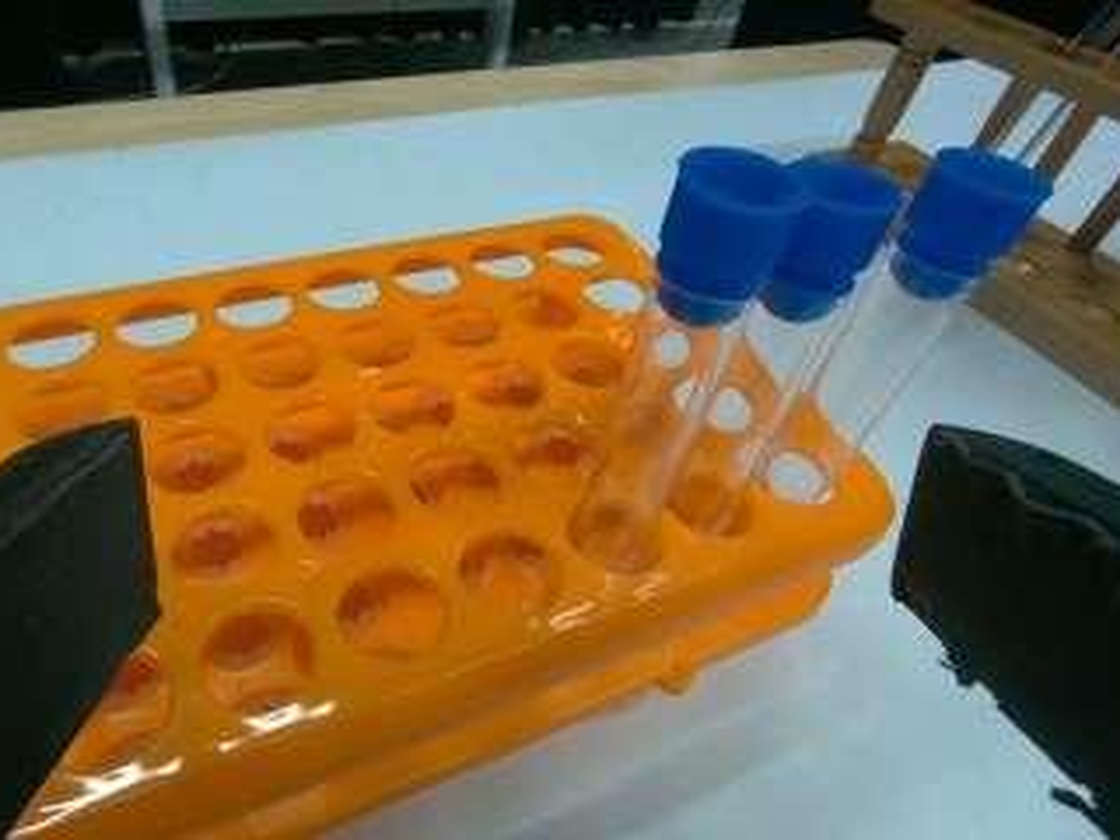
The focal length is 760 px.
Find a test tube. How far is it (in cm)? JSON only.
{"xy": [978, 197], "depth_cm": 10.8}
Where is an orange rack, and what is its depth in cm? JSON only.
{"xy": [365, 393], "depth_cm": 16.4}
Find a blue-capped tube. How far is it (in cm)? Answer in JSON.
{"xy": [855, 201], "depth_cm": 10.3}
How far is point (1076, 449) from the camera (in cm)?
24.7
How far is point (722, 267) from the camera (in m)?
0.10
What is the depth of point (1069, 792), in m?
0.17
